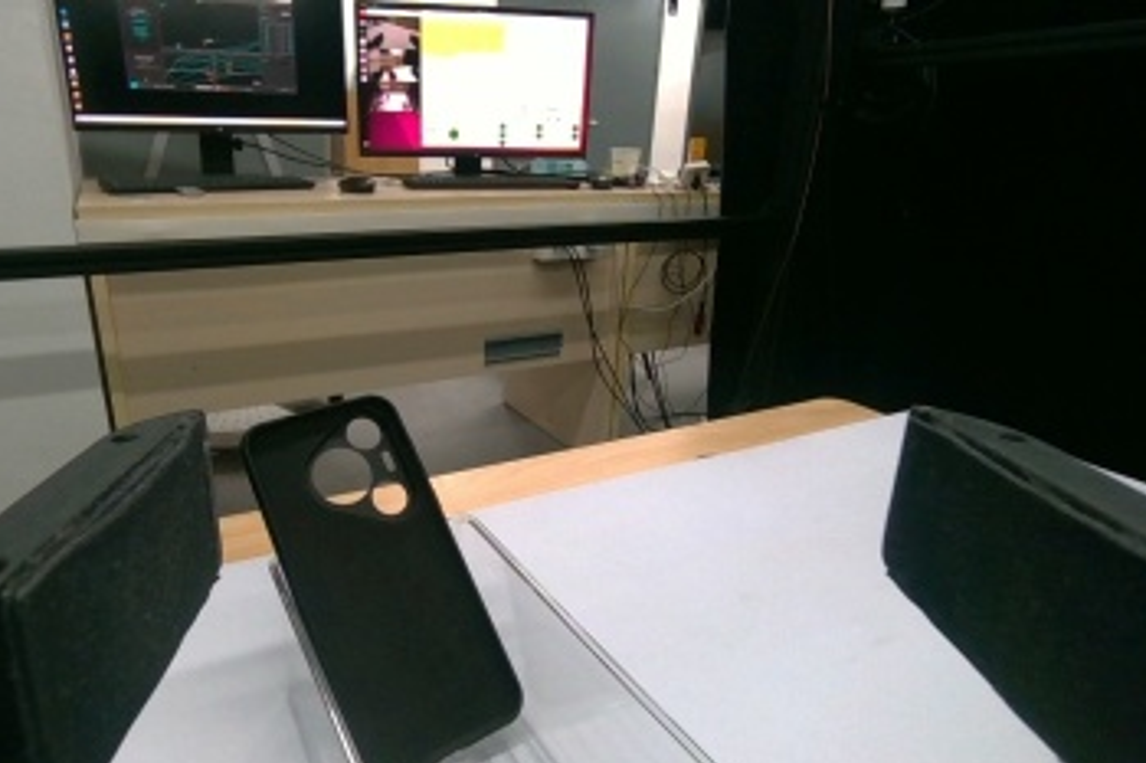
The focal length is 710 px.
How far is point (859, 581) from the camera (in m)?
0.43
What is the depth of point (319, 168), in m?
1.95
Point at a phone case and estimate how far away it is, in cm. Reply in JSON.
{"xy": [381, 587], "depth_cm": 31.8}
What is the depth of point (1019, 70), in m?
1.19
